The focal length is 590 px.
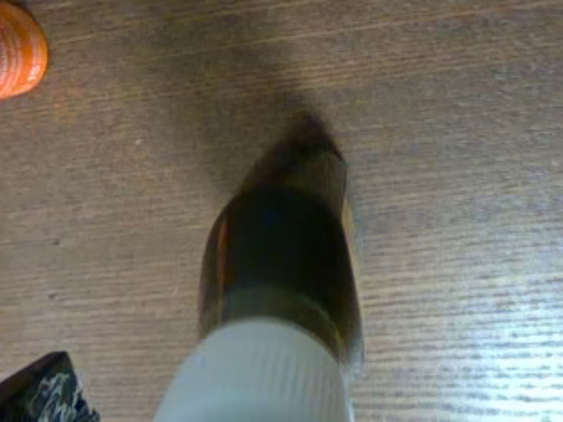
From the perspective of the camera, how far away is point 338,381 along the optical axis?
94 mm

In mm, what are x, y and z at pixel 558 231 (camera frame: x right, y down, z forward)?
(89, 7, 183)

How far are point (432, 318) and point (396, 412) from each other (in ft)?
0.128

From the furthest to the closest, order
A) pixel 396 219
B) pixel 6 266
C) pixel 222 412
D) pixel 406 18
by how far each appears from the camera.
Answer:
pixel 6 266 → pixel 396 219 → pixel 406 18 → pixel 222 412

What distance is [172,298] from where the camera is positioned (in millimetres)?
206

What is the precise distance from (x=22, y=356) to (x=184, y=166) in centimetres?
9.6

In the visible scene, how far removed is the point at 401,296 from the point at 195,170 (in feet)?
0.262

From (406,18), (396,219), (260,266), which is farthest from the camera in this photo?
(396,219)

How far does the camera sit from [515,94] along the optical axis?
0.559 feet

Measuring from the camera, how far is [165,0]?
174 millimetres

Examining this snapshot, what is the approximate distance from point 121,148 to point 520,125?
0.412 feet

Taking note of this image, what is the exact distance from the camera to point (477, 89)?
0.171 meters

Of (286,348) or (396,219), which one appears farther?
(396,219)

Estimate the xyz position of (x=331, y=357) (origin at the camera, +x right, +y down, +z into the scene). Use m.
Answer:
(0.008, 0.024, 0.097)

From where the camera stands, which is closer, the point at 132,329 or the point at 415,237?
the point at 415,237

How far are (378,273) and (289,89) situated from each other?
0.220ft

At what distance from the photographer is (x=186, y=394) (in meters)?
0.089

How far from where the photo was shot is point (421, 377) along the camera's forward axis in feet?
0.673

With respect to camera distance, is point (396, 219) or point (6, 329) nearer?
point (396, 219)

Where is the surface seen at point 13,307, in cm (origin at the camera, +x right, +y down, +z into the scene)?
(-9.4, 3.4, 21.5)

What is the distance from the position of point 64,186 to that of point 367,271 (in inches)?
4.09

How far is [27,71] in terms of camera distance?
0.173 m

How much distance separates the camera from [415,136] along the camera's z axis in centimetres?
17.8
